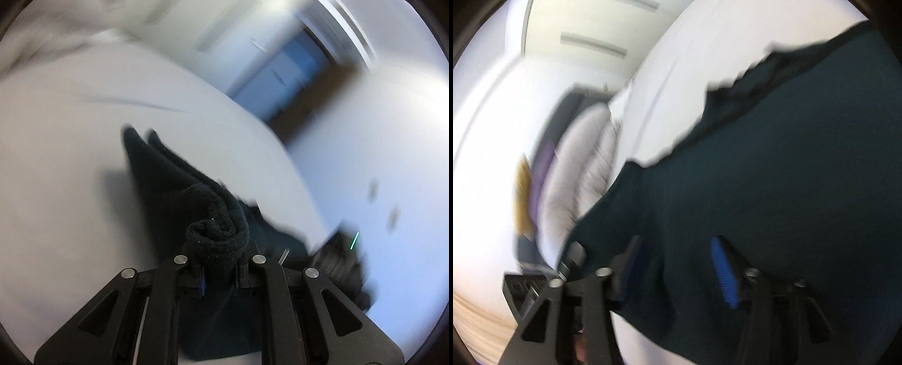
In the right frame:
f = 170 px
- What depth does the camera see the spot at column 624, row 91 at?
- approximately 122.1 cm
- In this picture, how far from the camera is the dark teal knit garment at column 790, row 169?
- approximately 9.7 cm
- Is the camera closer to the white bed sheet at column 677, row 56 than to the rolled grey duvet at column 587, row 157? Write 1 for yes and 0 for no.
- 1
- Looking at this photo, what's the depth of the purple pillow at column 543, row 174?
- approximately 64.6 cm
- Tell me if the spot at column 708, row 166 is beyond 7 cm from the camera. Write 1 for yes and 0 for no.
- 1
- Is it the case that the spot at column 553, row 191 lies farther from the camera than the spot at column 637, row 93? Write 1 for yes and 0 for no.
- 0
- Distance between the rolled grey duvet at column 587, row 157 and the white bed sheet at column 677, row 56 please
- approximately 58.1 cm
- Let me know the depth of the spot at column 711, row 114.
- approximately 17.6 cm
